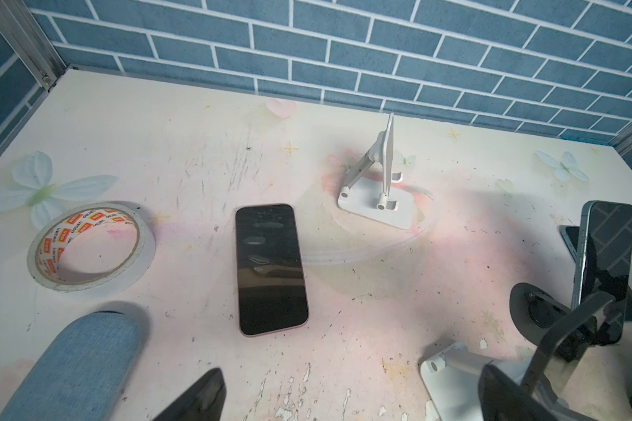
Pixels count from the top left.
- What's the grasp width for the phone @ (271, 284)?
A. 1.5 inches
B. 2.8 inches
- B. 2.8 inches
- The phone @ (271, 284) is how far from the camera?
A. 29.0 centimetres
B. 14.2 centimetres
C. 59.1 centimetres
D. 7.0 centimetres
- A. 29.0 centimetres
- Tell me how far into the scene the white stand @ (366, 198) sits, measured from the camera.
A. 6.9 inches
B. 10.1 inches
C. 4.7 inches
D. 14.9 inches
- D. 14.9 inches
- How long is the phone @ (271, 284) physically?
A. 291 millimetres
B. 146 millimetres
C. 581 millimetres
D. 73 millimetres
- B. 146 millimetres
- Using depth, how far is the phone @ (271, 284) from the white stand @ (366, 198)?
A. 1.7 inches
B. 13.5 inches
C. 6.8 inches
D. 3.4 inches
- C. 6.8 inches
